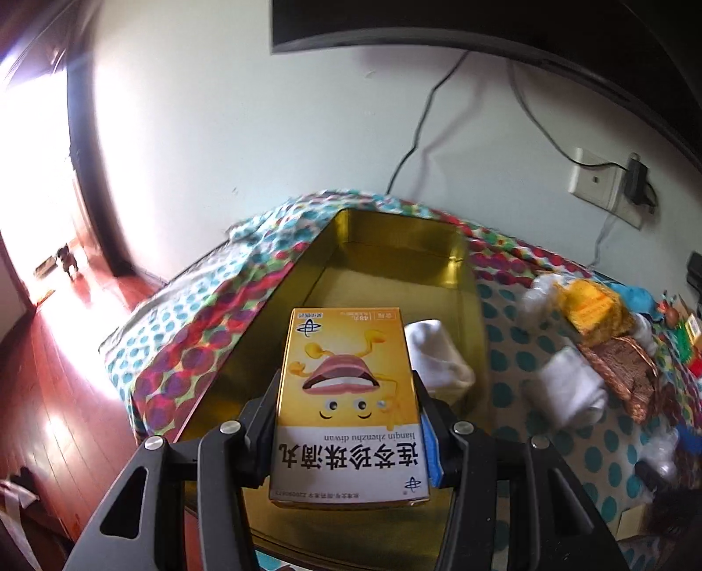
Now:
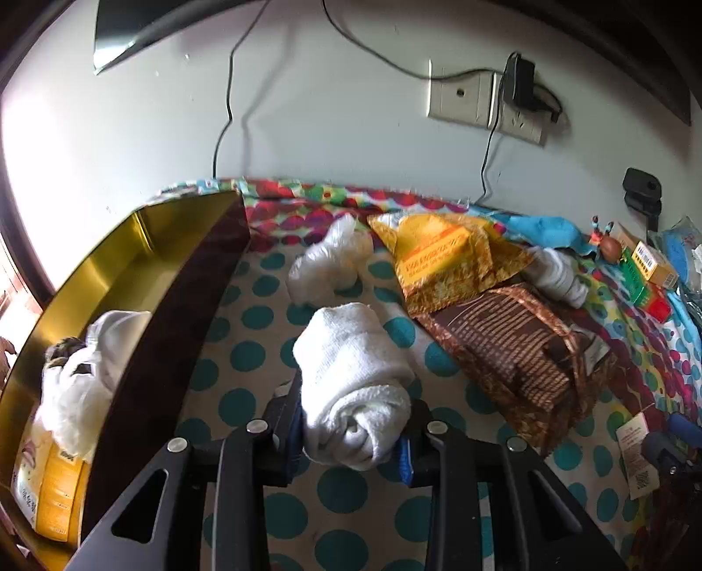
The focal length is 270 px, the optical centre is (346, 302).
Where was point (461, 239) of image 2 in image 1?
[608, 304]
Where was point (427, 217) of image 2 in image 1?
[585, 283]
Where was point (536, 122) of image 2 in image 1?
[639, 211]
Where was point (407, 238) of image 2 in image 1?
[575, 295]
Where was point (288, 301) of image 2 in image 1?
[509, 325]
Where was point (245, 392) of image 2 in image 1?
[505, 385]
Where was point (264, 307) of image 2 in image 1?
[493, 326]
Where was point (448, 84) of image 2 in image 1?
[589, 170]
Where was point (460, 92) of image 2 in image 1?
[595, 179]
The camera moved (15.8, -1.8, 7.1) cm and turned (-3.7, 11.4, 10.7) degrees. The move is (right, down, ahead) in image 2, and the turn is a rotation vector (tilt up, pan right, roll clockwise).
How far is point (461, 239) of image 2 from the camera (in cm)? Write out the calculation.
Match in image 1: (608, 304)
Lens distortion: too large to triangulate
Depth by eye ~ 16.3 cm
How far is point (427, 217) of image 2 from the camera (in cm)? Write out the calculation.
Match in image 1: (585, 283)
Lens distortion: too large to triangulate
Depth by eye ~ 19.5 cm
